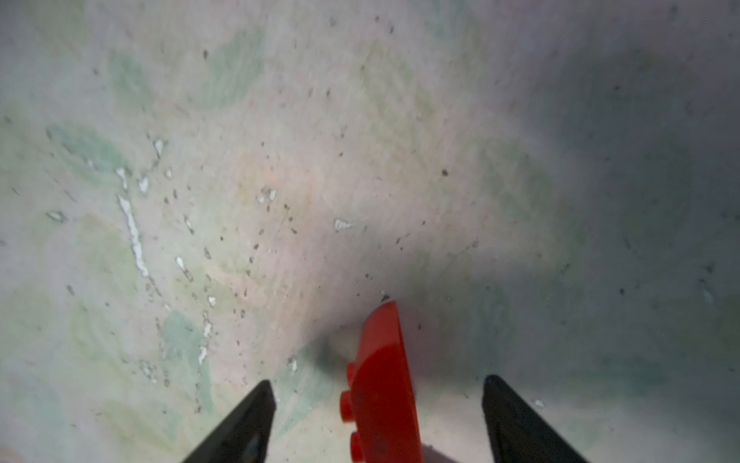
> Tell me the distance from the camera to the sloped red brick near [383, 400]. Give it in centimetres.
Close to 8cm.
